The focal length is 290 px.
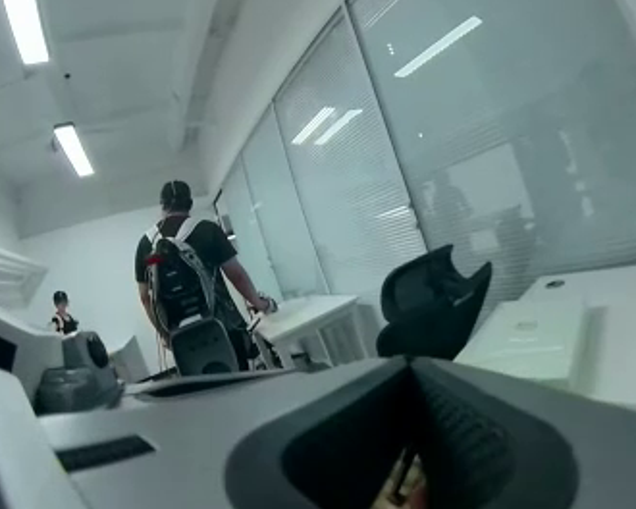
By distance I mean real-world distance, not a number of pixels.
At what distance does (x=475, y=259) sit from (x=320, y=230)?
1.205 meters

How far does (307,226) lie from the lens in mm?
2252

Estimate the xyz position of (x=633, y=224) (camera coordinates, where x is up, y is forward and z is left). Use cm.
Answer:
(5.6, 52.6, -91.1)

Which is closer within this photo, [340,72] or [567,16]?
[567,16]

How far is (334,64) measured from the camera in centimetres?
147.6

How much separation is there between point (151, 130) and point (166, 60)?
4.747 ft

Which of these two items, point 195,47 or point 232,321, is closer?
point 232,321

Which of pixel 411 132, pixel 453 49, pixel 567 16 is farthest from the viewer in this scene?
pixel 411 132

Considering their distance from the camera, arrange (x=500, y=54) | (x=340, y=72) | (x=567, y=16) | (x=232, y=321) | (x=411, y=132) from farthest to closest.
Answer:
1. (x=232, y=321)
2. (x=340, y=72)
3. (x=411, y=132)
4. (x=500, y=54)
5. (x=567, y=16)

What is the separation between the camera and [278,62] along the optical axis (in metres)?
1.957

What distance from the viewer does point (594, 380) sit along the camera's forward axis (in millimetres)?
329

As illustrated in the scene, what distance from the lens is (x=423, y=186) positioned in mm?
1208

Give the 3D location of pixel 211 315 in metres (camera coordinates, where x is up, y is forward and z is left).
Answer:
(-0.308, 1.534, 0.546)

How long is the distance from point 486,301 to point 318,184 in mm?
1302

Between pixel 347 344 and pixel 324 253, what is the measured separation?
0.751m

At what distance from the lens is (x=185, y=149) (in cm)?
461.8

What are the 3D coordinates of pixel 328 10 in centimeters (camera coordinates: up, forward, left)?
(138.3, 136.2, 3.4)

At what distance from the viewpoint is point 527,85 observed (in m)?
0.675

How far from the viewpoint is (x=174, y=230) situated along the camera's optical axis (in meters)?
1.608

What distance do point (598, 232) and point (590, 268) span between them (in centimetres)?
13.7

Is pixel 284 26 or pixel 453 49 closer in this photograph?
pixel 453 49

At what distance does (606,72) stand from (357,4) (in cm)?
126.4

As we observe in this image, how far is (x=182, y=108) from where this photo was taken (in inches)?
137.62
